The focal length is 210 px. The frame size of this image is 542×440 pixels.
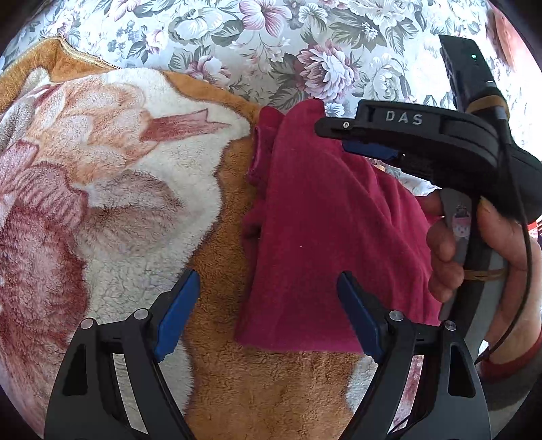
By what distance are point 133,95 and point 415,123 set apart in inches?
9.63

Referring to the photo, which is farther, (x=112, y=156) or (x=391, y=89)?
(x=391, y=89)

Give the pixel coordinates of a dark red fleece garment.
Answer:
[325,237]

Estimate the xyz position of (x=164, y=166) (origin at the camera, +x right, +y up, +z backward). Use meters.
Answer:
(-0.080, 0.042, -0.142)

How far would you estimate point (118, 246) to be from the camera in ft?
0.337

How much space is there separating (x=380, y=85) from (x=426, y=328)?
0.294 metres

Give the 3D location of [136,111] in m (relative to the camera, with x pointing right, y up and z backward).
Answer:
(-0.127, 0.107, -0.151)

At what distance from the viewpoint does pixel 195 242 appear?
13.0 cm

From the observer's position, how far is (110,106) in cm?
13.8

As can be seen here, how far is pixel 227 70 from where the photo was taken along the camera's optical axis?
20.9cm

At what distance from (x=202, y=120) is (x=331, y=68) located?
6.86 inches

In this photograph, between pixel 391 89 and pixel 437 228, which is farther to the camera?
pixel 391 89

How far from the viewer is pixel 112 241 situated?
0.102 meters

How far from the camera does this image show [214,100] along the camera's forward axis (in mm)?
210

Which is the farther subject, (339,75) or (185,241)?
(339,75)

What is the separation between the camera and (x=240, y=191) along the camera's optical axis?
166 mm

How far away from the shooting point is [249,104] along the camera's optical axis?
0.752 feet

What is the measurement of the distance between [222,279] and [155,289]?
0.043 metres

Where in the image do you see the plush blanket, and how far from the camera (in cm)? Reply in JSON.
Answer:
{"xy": [119, 190], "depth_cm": 11.7}
